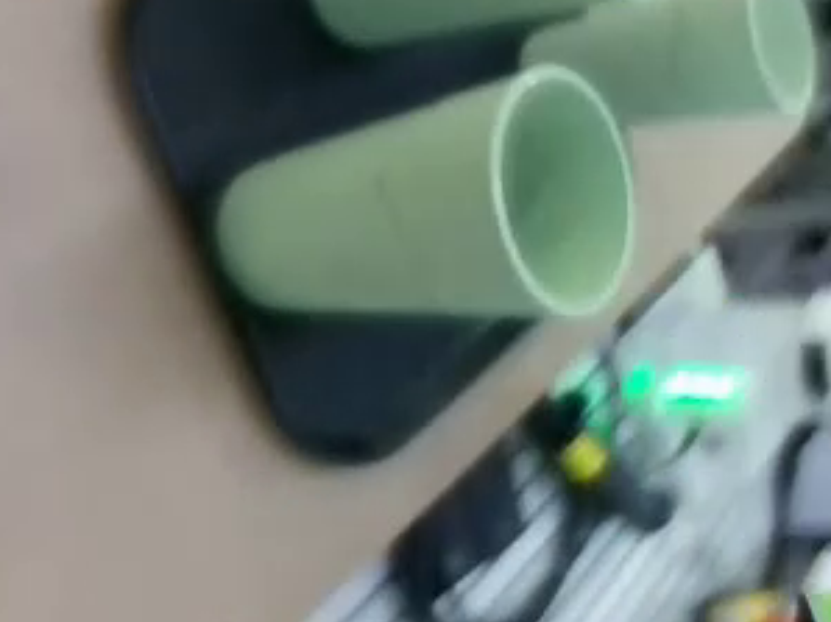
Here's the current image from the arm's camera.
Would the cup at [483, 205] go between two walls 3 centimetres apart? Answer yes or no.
no
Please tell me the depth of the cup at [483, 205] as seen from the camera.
I'd estimate 32.2 centimetres.
